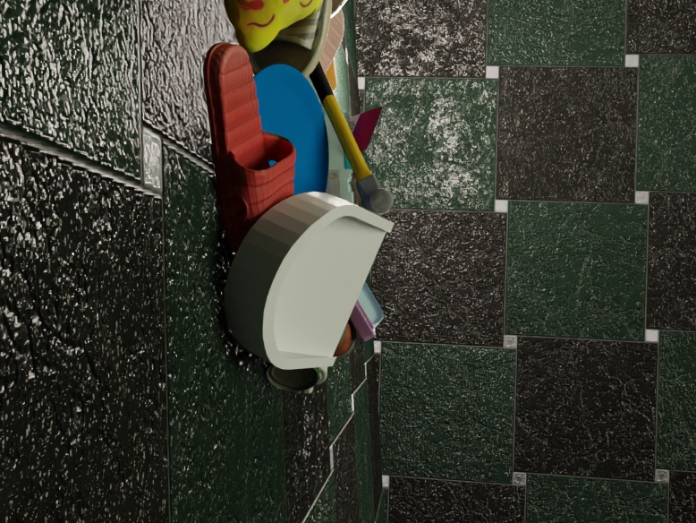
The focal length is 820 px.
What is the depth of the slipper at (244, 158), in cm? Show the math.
Edge pixels: (215, 44), (237, 249)
Physical size parallel to the image plane ~ 21.1 cm
Size in pixels = sqrt((237 - 215)**2 + (249 - 44)**2) = 206 px
Depth = focal length * physical size / size in pixels = 820 * 21.1 / 206 = 84.0 cm
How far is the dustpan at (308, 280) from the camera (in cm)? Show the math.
Edge pixels: (333, 195), (262, 358)
Physical size parallel to the image plane ~ 19.4 cm
Size in pixels = sqrt((333 - 262)**2 + (358 - 195)**2) = 178 px
Depth = focal length * physical size / size in pixels = 820 * 19.4 / 178 = 89.4 cm
